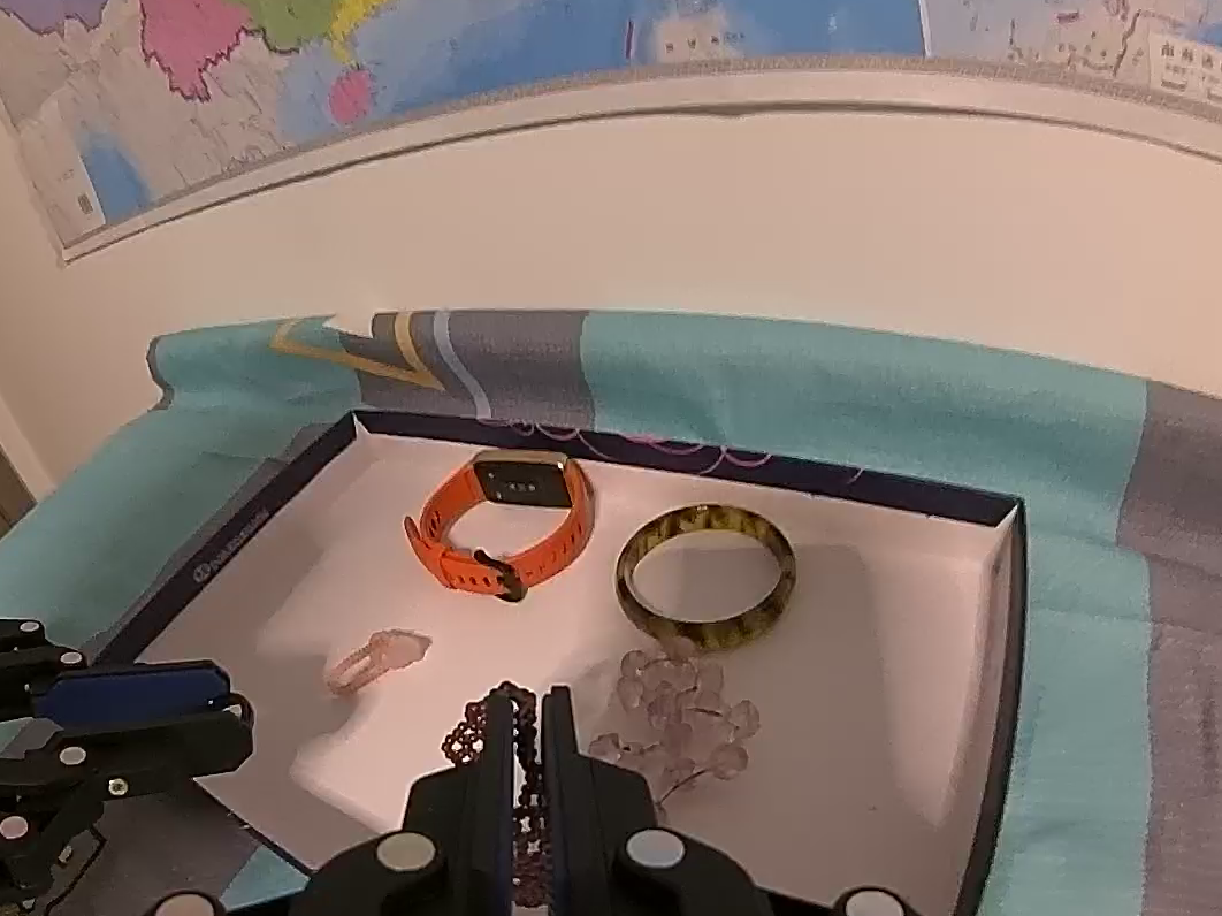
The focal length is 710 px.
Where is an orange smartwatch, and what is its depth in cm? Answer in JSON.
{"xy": [537, 480], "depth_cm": 27.8}
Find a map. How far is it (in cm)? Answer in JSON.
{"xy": [147, 23], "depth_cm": 33.2}
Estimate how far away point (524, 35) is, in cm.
24.9
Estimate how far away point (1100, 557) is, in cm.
18.6
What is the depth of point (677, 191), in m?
0.269
